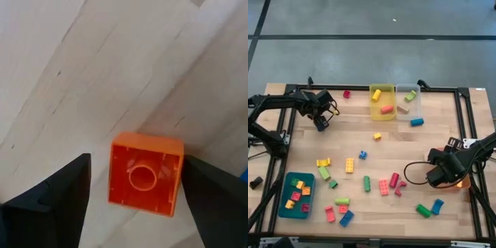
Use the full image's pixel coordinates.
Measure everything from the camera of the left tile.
Operator: Tell me the distance between the camera and the small orange block at (x=144, y=173). (in mm) Leave out the unit.
Robot: 107
Operator: Looking at the small orange block at (x=144, y=173), how wide is it, in mm? Leave out the unit.
Robot: 33
